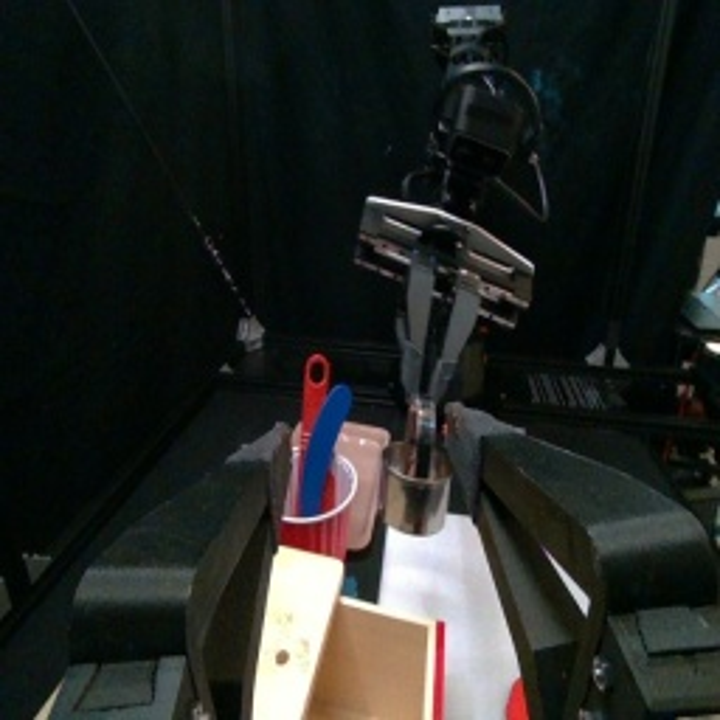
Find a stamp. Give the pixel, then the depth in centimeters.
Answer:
The camera can't see the stamp from here.
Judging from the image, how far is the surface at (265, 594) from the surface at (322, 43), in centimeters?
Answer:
81.8 centimetres
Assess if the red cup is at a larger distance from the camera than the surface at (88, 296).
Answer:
no
